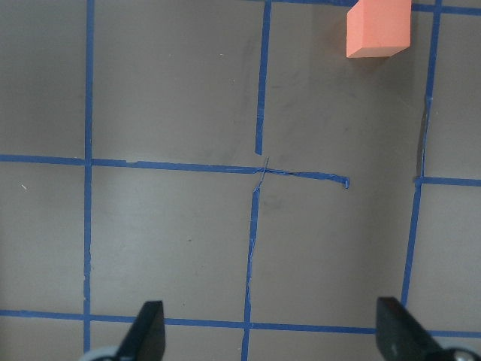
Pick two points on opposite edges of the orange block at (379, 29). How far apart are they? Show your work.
Actual size ≈ 8.1 cm
Opposite edges: (346, 29), (410, 29)
Size in pixels = 410 − 346 = 64 px
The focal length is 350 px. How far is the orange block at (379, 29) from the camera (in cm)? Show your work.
Distance = focal length × actual size / size in pixels = 350 × 8.1 / 64 = 44.3 cm
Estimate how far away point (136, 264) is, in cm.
52.1
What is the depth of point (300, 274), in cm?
52.5
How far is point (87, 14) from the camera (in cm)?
47.7
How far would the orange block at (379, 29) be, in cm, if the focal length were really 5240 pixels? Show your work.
Distance = focal length × actual size / size in pixels = 5240 × 8.1 / 64 = 663.2 cm
